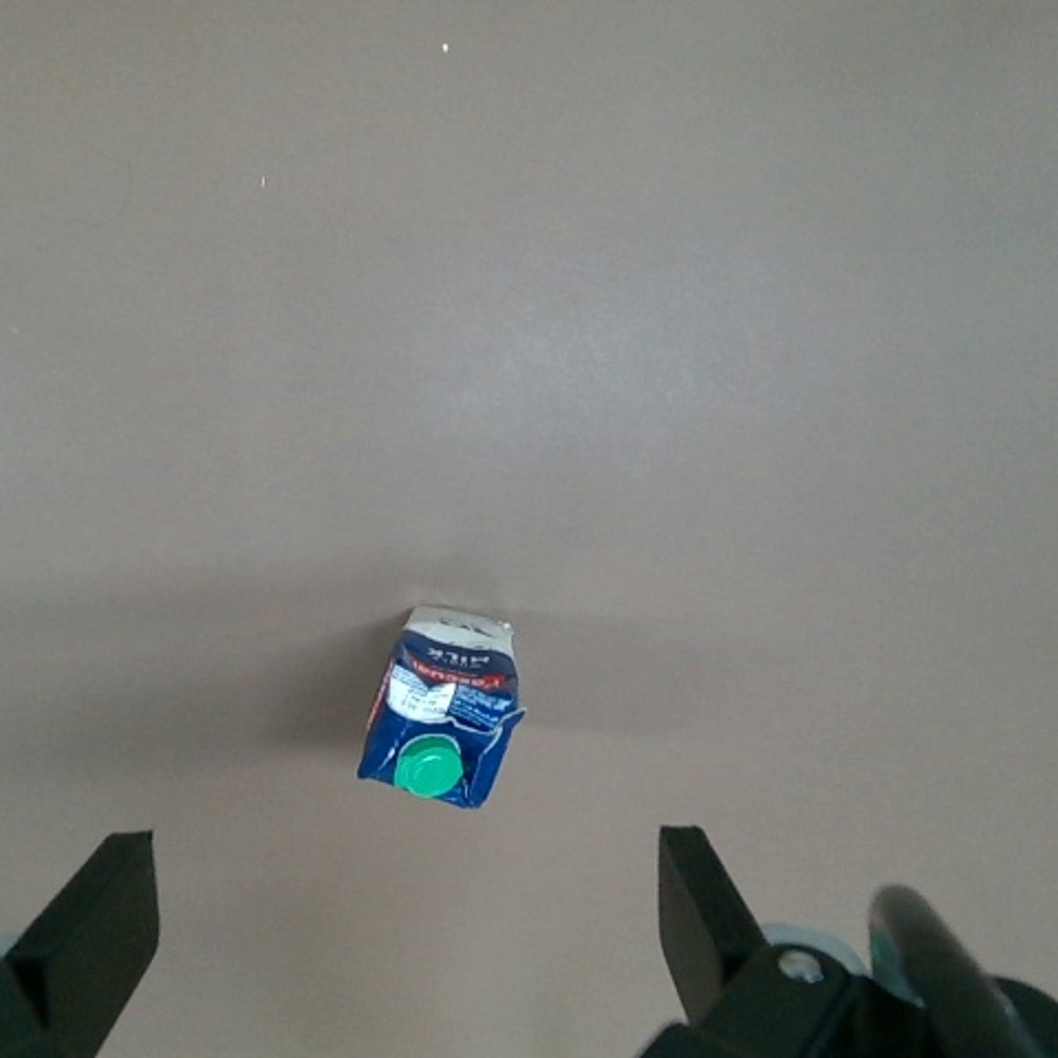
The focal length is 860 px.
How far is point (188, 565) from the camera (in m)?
0.615
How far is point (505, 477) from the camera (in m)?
0.613
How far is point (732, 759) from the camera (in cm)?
63.7
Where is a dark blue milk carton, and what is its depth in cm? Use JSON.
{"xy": [446, 715], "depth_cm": 42.4}
